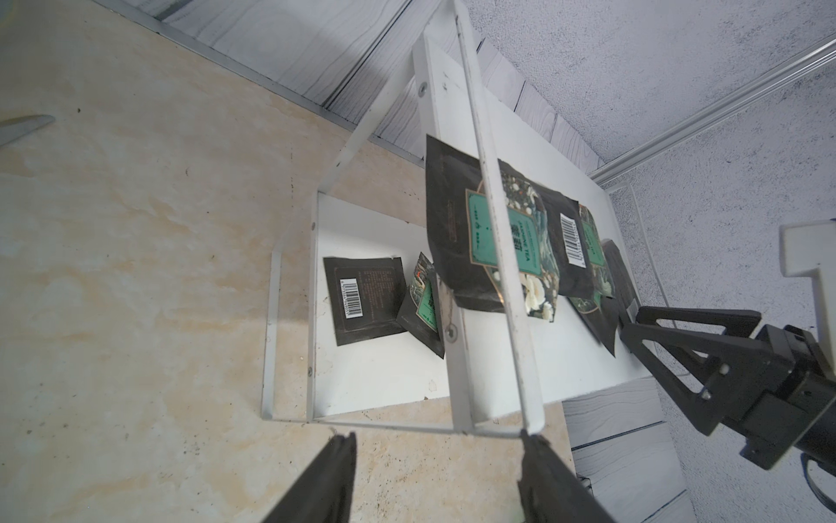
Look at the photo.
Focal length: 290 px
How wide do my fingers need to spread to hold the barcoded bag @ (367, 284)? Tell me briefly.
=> About 3.2 inches.
